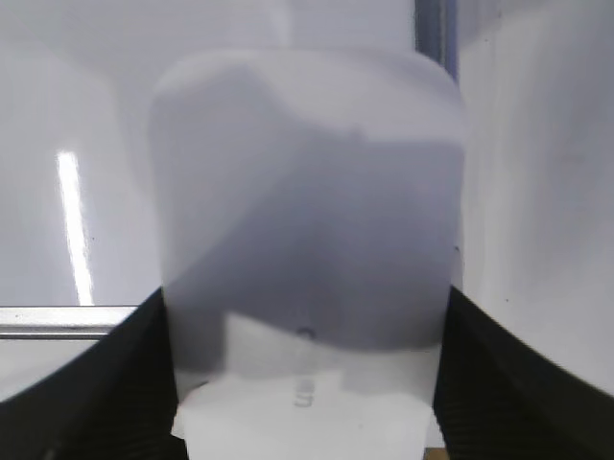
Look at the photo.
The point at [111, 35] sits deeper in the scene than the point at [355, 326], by 0.13 m.
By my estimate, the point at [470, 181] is 0.23 m from the camera.
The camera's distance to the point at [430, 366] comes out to 0.11 m.
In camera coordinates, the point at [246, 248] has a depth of 0.10 m.
